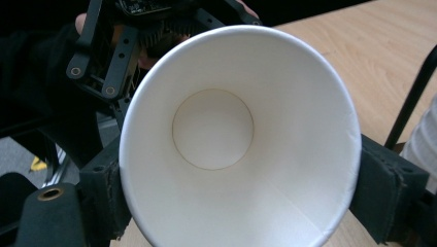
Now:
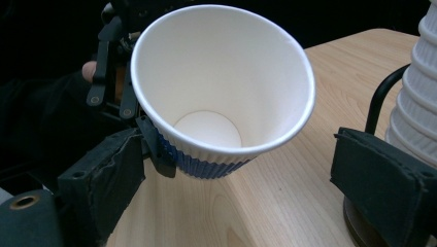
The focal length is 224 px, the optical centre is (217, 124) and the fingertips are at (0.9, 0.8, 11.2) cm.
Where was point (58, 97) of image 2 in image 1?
[62, 49]
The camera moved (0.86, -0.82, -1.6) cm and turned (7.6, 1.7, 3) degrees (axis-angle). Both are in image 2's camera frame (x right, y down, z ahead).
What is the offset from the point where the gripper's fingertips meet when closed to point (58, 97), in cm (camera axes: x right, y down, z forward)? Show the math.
In image 1: (62, 49)
Lens distortion: small
Corrected for the turn = (62, 49) rotated by (-7.6, -1.7, -3) degrees = (54, 88)
Disparity in y = 88 - 97 = -9 px, too small to triangulate
Depth ≈ 27.3 cm
Right of the camera ≈ -19.6 cm
Down from the camera ≈ -3.3 cm
Offset = (right, down, depth) - fingertips = (-19.6, -3.3, 27.3) - (0.9, 0.8, 11.2) = (-20.5, -4.1, 16.1) cm
Would closing now pinch that exact spot? no
